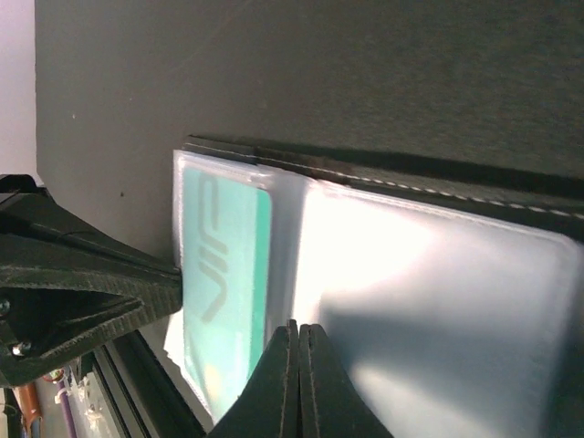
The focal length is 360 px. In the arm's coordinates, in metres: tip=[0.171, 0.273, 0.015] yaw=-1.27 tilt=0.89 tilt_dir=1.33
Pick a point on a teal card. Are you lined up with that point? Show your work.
Teal card: pixel (224, 274)
Where the gripper would land if it went straight down: (320, 336)
Gap right in the picture ≈ -0.032 m
Gap up in the picture ≈ 0.014 m
Picture right, in the arm's axes = (cos(yaw), sin(yaw)) = (cos(-1.27), sin(-1.27)) = (0.296, -0.955)
Picture up, in the arm's axes = (-sin(yaw), cos(yaw)) = (0.955, 0.296)
Move = gap right × picture right + gap up × picture up = -0.032 × (0.296, -0.955) + 0.014 × (0.955, 0.296) = (0.004, 0.035) m
New position = tip + move = (0.171, 0.273) + (0.004, 0.035) = (0.175, 0.308) m
Length of the move = √(0.004² + 0.035²) = 0.035 m
Lined up (within 0.02 m)? 0.035 ≥ 0.02, so no
